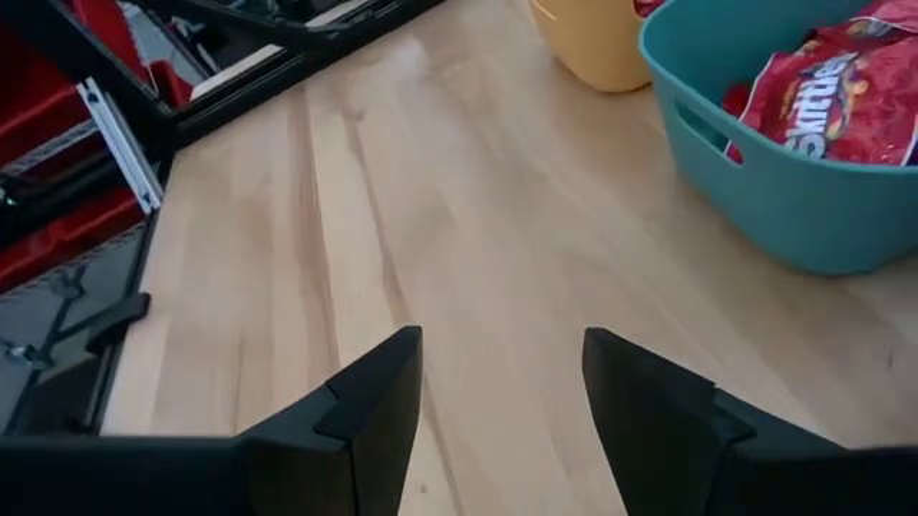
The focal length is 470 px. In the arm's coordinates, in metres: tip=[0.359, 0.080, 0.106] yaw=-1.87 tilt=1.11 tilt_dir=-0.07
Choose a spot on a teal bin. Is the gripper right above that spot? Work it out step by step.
Teal bin: pixel (826, 212)
Going straight down, the gripper lands at: (604, 470)
Offset right in the image: about 0.101 m
Offset up in the image: about 0.063 m
Image right, in the arm's axes = (cos(yaw), sin(yaw)) = (cos(-1.87), sin(-1.87)) = (-0.295, -0.956)
Image up, in the arm's axes = (-sin(yaw), cos(yaw)) = (0.956, -0.295)
Move = offset right * image right + offset up * image up = 0.101 * (-0.295, -0.956) + 0.063 * (0.956, -0.295) = (0.030, -0.115) m
Target = tip + move = (0.359, 0.080) + (0.030, -0.115) = (0.389, -0.035) m
Distance to move = sqrt(0.030^2 + (-0.115)^2) = 0.119 m
Lined up (within 0.02 m)? 0.119 >= 0.02, so no
